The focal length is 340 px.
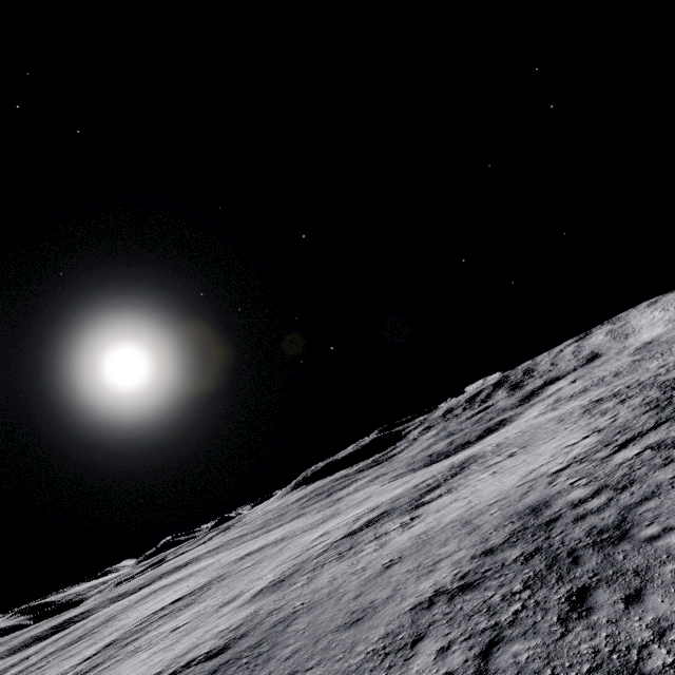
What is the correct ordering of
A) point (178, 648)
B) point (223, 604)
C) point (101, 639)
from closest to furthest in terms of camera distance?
point (178, 648), point (223, 604), point (101, 639)

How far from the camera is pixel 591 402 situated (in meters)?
32.7

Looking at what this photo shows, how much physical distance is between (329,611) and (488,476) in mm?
13022

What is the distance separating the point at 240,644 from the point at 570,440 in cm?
2005

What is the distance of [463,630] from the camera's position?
26.6 ft

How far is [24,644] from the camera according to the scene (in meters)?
71.8

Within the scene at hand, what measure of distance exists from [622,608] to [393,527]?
14.8 metres

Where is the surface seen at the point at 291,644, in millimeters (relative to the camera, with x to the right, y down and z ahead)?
(-1565, 10490, 11516)

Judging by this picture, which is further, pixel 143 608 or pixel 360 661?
pixel 143 608

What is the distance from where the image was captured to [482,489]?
1861 centimetres

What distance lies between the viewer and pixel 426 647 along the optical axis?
26.8 ft

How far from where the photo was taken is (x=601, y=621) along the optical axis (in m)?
6.47

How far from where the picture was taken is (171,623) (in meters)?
23.8

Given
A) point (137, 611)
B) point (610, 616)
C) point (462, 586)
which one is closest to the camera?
point (610, 616)

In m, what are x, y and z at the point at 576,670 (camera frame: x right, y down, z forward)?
(4.10, 5.71, 5.79)

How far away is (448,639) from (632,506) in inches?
254

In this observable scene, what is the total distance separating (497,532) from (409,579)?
3.61 m

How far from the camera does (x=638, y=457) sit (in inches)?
503

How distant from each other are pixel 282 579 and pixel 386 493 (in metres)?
17.8

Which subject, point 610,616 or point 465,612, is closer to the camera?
point 610,616

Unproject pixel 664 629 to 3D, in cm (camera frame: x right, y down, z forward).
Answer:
(555, 494, 571)

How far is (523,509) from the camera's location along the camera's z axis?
1310cm

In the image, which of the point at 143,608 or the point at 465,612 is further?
the point at 143,608
